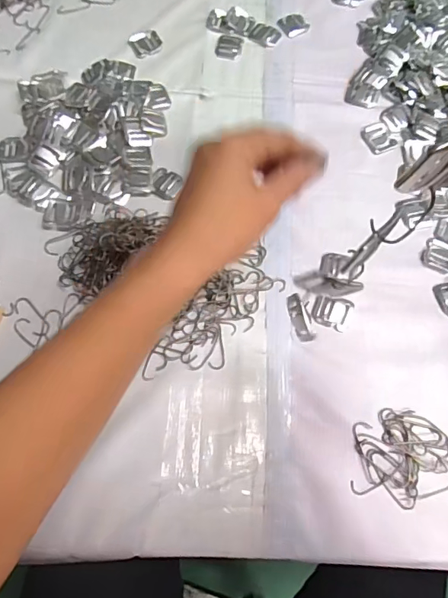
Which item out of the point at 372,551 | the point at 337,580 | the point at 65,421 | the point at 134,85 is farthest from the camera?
the point at 134,85

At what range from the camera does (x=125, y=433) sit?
365 millimetres

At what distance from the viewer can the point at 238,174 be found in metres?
0.249

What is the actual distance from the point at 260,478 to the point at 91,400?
186mm

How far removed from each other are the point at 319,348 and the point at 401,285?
0.329 feet

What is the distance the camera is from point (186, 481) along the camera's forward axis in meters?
0.361

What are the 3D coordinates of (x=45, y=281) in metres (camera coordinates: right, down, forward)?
(-0.163, -0.016, 0.409)

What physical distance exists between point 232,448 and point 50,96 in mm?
409

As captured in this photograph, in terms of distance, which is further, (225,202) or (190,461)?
(190,461)

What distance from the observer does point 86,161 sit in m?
0.458

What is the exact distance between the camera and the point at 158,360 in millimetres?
388

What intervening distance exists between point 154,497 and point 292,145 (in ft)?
0.918

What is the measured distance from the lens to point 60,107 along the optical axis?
0.478 meters

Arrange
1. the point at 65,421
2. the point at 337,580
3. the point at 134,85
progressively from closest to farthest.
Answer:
the point at 65,421 → the point at 337,580 → the point at 134,85

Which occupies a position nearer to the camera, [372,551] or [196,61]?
[372,551]

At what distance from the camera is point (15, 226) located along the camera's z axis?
1.413ft

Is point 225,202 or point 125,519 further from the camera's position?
point 125,519

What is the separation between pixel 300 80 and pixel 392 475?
43.7 centimetres

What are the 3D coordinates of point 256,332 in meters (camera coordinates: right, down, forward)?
(0.029, 0.030, 0.403)

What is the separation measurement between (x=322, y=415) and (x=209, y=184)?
229 mm

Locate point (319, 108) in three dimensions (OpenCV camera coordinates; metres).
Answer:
(0.109, -0.217, 0.512)

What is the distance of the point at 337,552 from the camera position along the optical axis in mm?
339

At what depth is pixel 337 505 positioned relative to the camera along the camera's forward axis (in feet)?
1.159
